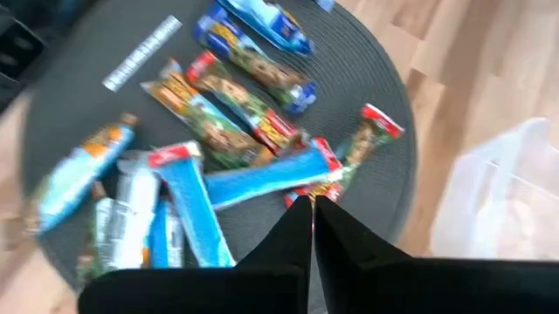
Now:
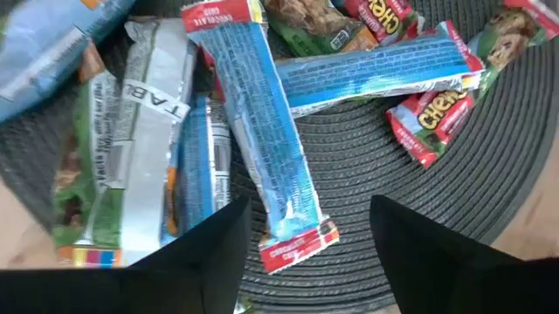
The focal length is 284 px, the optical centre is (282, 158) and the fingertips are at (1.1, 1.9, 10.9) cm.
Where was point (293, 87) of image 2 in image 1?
[218, 191]
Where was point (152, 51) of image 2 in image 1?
[131, 182]
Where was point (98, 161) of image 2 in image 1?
[102, 250]
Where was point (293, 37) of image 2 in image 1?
[220, 157]
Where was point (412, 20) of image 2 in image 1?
[297, 137]
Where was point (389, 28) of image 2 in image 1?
[283, 145]
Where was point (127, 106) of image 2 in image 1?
[118, 217]
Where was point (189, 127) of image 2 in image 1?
[156, 223]
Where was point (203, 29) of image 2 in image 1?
[162, 166]
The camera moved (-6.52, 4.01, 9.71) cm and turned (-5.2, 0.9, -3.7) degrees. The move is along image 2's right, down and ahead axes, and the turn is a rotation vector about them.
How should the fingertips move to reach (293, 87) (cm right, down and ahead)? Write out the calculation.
In image 1: (218, 191)
Lens distortion: small
Without the rotation = (218, 191) rotated by (5.2, -0.9, 3.7) degrees = (213, 161)
Parallax in x = 213 - 293 = -80 px
Pixels from centre = 213 - 282 = -69 px
Depth = (focal length · move right - pixels from centre · move ahead) / parallax = (284 · (-6.52) - (-69) · 9.71) / (-80) = (-1851.68 - (-669.99)) / (-80) = -1181.69 / (-80) = 14.8 cm
Right of the camera = (x - centre x) · depth / focal length = (293 - 282) · 14.8 / 284 = 0.6 cm
Down from the camera = (y - centre y) · depth / focal length = (87 - 158) · 14.8 / 284 = -3.7 cm
From the fingertips = (right, down, depth) - fingertips = (0.6, -3.7, 14.8) - (1.1, 1.9, 10.9) = (-0.5, -5.6, 3.9) cm
Between the fingers? no
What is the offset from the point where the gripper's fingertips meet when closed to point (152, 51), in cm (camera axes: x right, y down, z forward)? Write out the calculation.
In image 1: (131, 182)
Lens distortion: small
Without the rotation = (131, 182) rotated by (5.2, -0.9, 3.7) degrees = (125, 146)
Parallax in y = 146 - 51 = 95 px
Pixels from centre = 146 - 158 = -12 px
Depth = (focal length · move down - pixels from centre · move ahead) / parallax = (284 · 4.01 - (-12) · 9.71) / 95 = (1138.84 - (-116.52)) / 95 = 1255.36 / 95 = 13.2 cm
Right of the camera = (x - centre x) · depth / focal length = (152 - 282) · 13.2 / 284 = -6.0 cm
Down from the camera = (y - centre y) · depth / focal length = (51 - 158) · 13.2 / 284 = -5.0 cm
From the fingertips = (right, down, depth) - fingertips = (-6.0, -5.0, 13.2) - (1.1, 1.9, 10.9) = (-7.1, -6.9, 2.3) cm
Between the fingers? no
